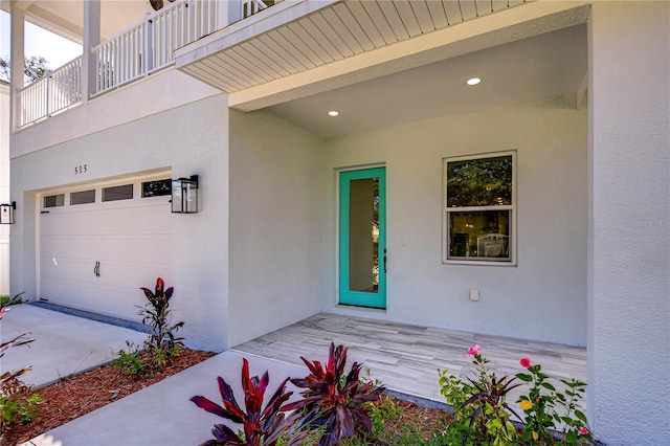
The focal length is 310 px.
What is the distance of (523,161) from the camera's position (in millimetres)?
3967

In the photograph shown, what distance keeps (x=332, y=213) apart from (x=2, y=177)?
8.77m

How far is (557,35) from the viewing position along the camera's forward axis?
2609 mm

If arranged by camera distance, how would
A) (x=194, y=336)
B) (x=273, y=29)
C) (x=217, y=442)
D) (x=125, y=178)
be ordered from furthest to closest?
(x=125, y=178), (x=194, y=336), (x=273, y=29), (x=217, y=442)

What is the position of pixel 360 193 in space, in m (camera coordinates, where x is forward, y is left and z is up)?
(5.24, -0.44, 0.51)

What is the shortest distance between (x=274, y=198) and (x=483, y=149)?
293 centimetres

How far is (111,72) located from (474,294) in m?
6.52

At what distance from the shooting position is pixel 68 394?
2.74 metres

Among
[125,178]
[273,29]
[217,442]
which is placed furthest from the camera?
[125,178]

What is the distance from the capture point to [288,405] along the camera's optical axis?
168cm

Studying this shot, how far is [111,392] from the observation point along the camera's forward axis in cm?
276

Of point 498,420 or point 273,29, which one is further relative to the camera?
point 273,29

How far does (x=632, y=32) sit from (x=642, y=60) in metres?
0.19

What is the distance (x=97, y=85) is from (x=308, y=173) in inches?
153

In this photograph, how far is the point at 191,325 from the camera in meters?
3.88

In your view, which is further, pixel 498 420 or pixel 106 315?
pixel 106 315

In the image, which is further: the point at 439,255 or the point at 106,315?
the point at 106,315

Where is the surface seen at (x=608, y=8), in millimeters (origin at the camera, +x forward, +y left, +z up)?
(2002, -1780, 1392)

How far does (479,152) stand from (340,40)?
8.44ft

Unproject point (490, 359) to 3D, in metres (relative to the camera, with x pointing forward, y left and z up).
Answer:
(3.26, -1.65, -1.45)

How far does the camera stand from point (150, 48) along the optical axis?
450cm

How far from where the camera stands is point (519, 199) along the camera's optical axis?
13.1ft

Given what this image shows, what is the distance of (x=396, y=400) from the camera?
2543 millimetres
